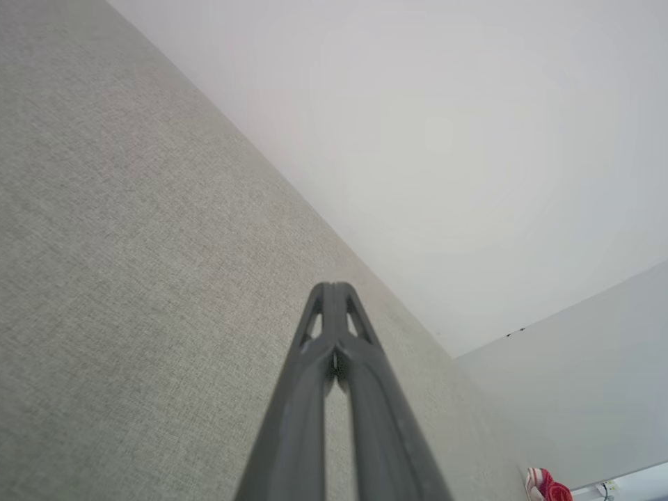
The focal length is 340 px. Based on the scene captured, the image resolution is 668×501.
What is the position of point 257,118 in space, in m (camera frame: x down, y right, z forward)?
(-0.233, -0.134, 0.588)

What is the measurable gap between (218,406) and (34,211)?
0.475ft

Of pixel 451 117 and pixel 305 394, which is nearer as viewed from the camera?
pixel 305 394

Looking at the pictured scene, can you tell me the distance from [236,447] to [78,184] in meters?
0.181

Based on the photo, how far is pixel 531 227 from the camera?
0.674m

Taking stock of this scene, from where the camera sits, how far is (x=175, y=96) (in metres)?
0.353

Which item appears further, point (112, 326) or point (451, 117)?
point (451, 117)

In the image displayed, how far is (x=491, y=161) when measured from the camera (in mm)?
602

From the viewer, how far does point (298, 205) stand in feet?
1.408

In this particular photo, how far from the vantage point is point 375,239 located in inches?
28.19

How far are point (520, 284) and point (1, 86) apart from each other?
85.4cm

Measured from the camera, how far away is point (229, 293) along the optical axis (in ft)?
0.802

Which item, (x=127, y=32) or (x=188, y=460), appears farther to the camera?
(x=127, y=32)

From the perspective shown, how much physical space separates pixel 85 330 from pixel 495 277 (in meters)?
0.753

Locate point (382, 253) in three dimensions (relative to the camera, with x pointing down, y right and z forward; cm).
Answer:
(0.5, 10.3, 73.4)

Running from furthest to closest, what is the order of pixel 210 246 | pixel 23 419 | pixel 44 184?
pixel 210 246, pixel 44 184, pixel 23 419

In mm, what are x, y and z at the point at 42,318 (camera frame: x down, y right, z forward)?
(31, -135, 154)

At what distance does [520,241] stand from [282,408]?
74.0cm

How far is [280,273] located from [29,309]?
178 mm

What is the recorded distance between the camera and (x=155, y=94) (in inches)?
12.75

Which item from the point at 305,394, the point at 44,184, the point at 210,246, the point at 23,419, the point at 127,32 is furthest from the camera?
the point at 127,32

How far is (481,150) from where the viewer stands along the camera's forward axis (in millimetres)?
593

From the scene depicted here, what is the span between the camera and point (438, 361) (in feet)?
1.635
